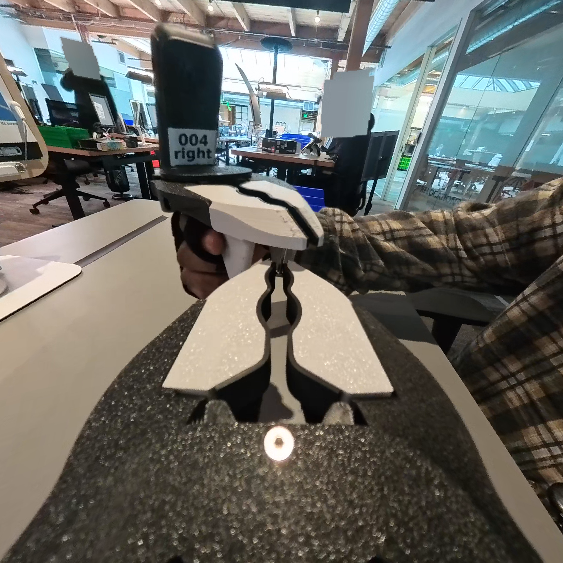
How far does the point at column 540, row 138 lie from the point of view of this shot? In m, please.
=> Maybe 2.22 m.
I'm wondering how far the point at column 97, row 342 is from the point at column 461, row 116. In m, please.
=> Approximately 4.34 m.
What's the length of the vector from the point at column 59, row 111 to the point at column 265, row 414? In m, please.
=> About 4.12 m, straight-line.
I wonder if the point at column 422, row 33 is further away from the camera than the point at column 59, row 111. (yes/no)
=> yes
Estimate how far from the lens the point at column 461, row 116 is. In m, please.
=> I'd estimate 3.04 m.
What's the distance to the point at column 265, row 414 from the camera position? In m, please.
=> Maybe 0.23 m.
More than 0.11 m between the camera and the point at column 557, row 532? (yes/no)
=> yes
